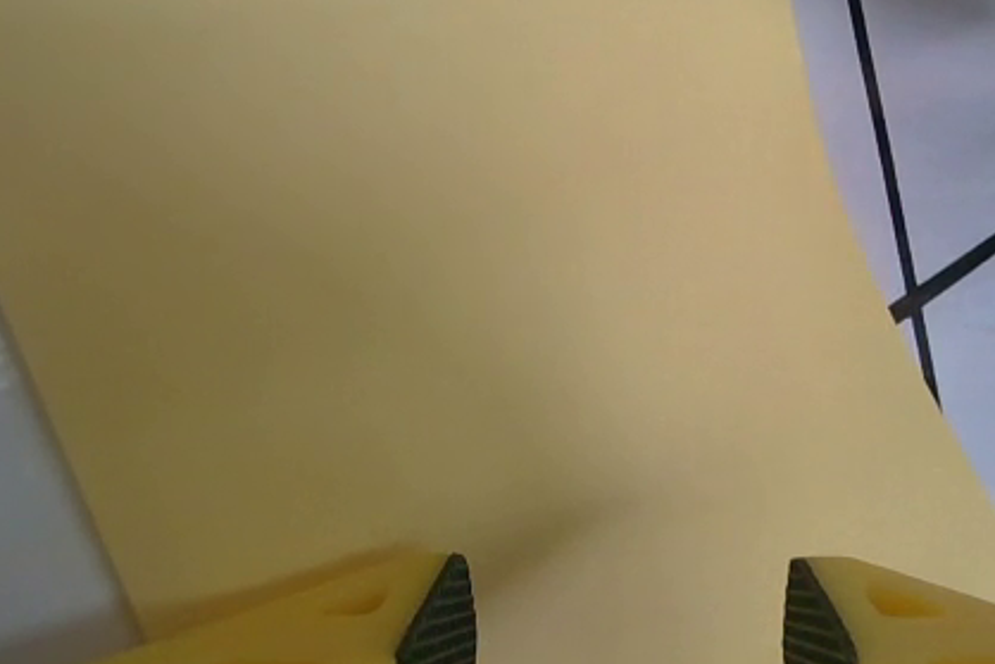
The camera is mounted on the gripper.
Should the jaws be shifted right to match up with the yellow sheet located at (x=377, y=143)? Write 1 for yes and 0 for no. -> 0
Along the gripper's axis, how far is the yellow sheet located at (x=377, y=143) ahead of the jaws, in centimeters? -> Approximately 2.3 cm
